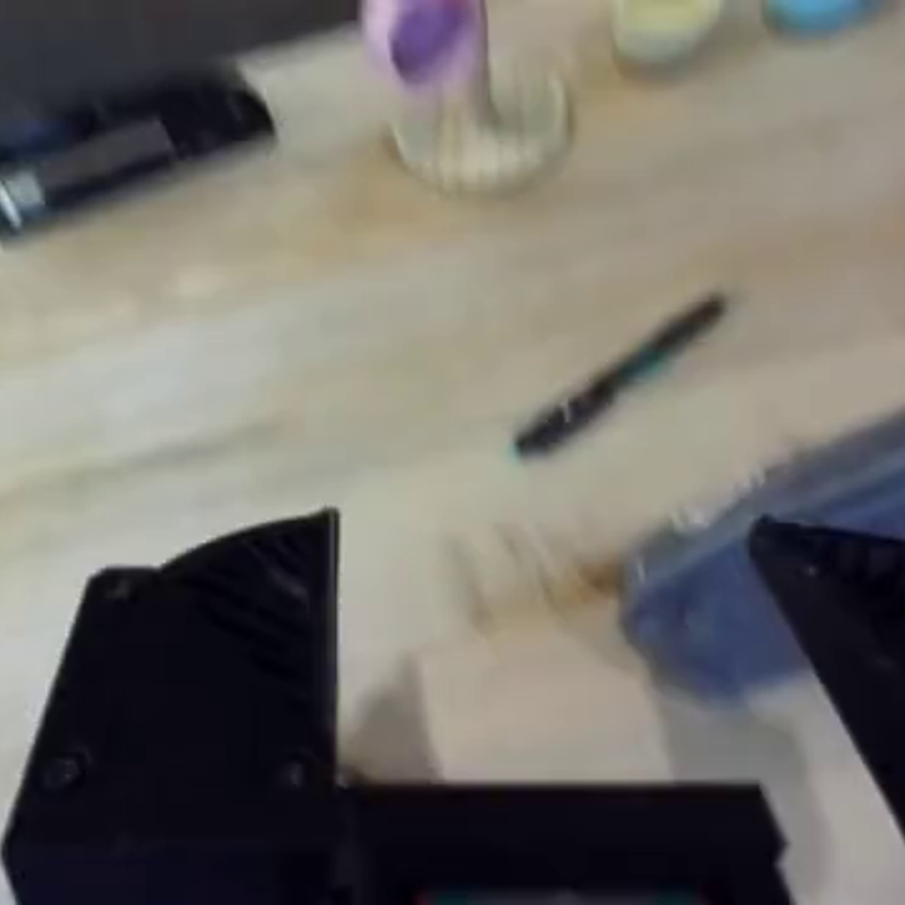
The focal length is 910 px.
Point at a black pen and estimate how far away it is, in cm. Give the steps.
Location: (561, 423)
Opposite edges: (518, 453), (726, 303)
Size in the image = √((726 - 518)² + (453 - 303)²) = 256 px
Real size ≈ 13.1 cm
Depth = focal length × real size / size in the image = 910 × 13.1 / 256 = 46.6 cm
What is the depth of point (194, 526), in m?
0.455
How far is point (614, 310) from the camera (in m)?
0.470
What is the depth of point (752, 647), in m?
0.343
